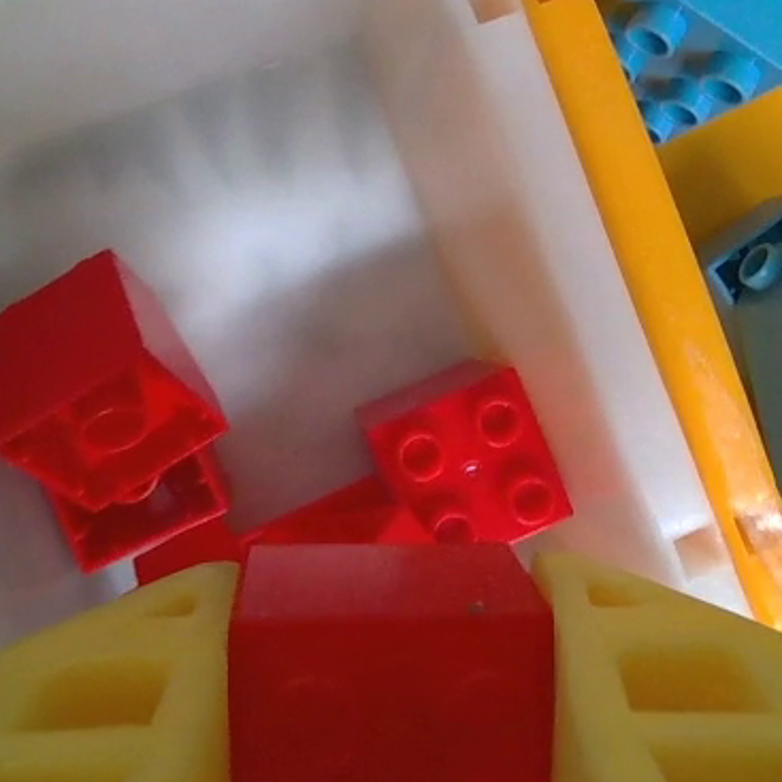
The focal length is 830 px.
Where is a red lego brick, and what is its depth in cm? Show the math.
Position in the image: (391, 668)
Edges: (229, 675), (552, 675)
Size in pixels = 552 - 229 = 323 px
True size: about 2.7 cm
Depth = focal length * true size / size in pixels = 830 * 2.7 / 323 = 6.9 cm
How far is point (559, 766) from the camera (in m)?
0.061
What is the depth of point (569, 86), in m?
0.125
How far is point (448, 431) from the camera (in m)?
0.160
